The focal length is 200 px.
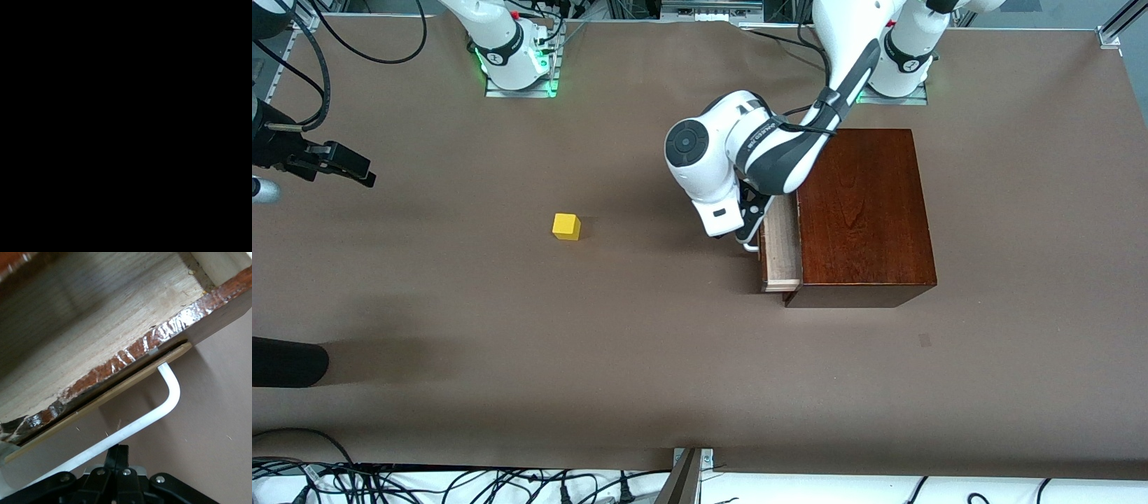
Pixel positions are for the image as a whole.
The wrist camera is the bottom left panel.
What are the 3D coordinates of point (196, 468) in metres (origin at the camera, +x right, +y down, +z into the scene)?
(0.094, 0.122, 0.269)

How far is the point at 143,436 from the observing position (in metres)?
0.288

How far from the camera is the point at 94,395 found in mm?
125

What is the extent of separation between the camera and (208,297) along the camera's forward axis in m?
0.099

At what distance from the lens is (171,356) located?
135 millimetres

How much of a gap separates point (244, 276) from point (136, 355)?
2.52 inches

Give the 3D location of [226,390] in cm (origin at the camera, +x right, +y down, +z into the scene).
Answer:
(13.6, 1.7, 27.0)

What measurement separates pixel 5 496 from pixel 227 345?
0.964 feet

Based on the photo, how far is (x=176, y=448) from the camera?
27.7cm

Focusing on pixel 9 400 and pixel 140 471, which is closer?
pixel 140 471

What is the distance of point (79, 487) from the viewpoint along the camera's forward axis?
110 mm

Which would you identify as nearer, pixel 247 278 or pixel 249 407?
pixel 247 278

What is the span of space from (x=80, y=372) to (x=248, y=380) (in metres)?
0.217

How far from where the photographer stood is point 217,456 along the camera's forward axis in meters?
0.265

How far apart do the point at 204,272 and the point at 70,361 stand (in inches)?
6.08

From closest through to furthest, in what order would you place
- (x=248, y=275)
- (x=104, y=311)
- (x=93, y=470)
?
(x=248, y=275)
(x=93, y=470)
(x=104, y=311)

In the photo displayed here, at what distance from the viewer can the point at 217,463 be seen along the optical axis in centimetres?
26.4
